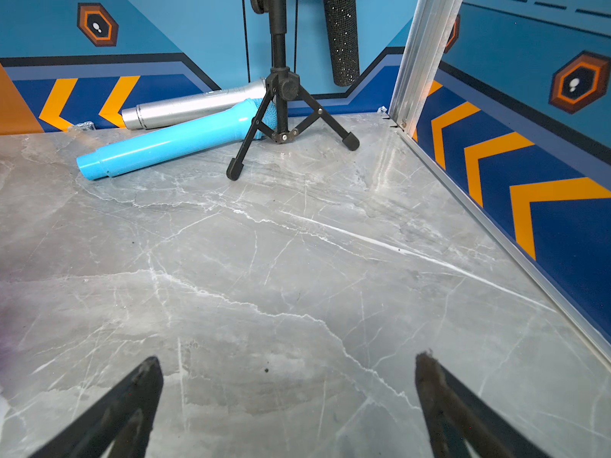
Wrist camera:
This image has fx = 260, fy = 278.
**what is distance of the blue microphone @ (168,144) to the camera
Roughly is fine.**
Measured from the camera, the blue microphone @ (168,144) is 29 centimeters away.

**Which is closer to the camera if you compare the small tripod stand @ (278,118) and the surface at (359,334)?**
Weighing the small tripod stand @ (278,118) against the surface at (359,334) for camera distance, the nearer is the surface at (359,334).

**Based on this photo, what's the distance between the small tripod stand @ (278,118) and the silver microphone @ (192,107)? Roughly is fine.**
The segment joining the small tripod stand @ (278,118) and the silver microphone @ (192,107) has a length of 14 centimeters.

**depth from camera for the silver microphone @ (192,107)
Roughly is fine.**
From where the picture was taken, the silver microphone @ (192,107) is about 36 centimeters away.

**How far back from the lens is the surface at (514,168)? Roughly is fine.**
The depth of the surface at (514,168) is 31 centimeters.

